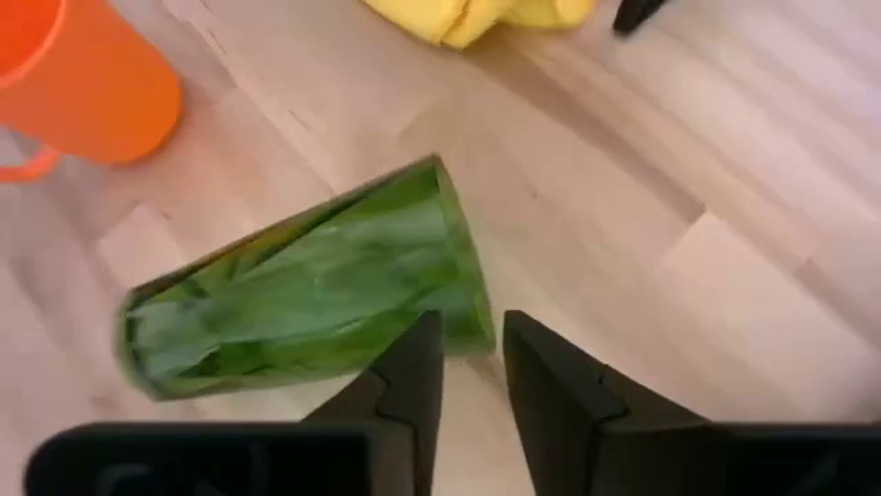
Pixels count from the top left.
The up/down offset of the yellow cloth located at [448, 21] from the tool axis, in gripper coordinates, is 88 mm up.
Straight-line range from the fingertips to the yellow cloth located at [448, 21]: 203 mm.
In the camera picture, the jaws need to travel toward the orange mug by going up.
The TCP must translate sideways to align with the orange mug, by 186 mm left.
